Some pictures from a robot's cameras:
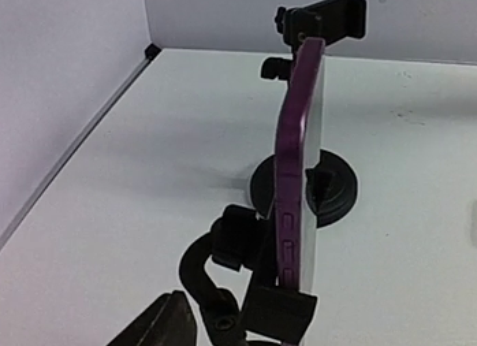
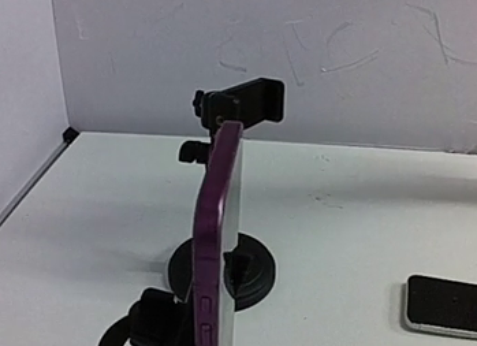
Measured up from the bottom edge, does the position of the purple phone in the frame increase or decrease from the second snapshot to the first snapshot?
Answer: increase
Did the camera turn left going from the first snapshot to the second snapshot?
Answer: no
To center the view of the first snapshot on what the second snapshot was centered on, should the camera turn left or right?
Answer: right
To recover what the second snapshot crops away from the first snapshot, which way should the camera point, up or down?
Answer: down
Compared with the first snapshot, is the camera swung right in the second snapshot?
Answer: yes
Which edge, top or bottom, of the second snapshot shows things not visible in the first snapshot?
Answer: top
